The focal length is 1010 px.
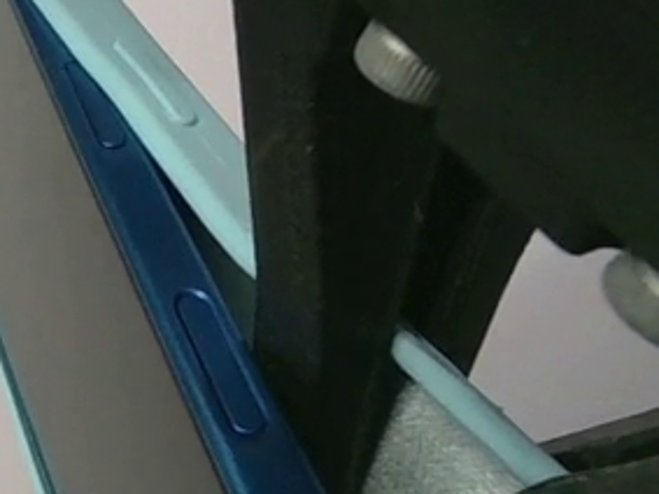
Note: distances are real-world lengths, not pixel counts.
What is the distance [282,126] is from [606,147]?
0.03m

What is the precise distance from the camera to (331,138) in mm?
76

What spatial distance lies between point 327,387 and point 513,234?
0.081 ft

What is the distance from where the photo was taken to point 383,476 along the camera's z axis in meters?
0.10

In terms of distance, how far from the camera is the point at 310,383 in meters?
0.09

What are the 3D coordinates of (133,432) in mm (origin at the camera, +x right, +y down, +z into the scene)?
(-22, 21, 113)

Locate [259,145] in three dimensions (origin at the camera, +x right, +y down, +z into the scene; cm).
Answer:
(-0.6, -0.8, 8.0)

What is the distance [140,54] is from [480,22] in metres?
0.07

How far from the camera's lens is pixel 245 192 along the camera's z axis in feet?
0.35

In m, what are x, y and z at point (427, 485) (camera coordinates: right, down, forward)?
(0.008, 0.022, 0.097)

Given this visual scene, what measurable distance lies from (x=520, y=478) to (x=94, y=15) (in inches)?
2.81

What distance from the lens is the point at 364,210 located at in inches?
3.19

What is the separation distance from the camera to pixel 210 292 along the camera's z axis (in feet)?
0.33

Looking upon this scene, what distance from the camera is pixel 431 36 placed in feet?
0.21

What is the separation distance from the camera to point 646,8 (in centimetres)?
5.0

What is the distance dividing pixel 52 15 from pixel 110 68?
0.01 m

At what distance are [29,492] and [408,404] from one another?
0.34 metres

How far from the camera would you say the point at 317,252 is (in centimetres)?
8.2
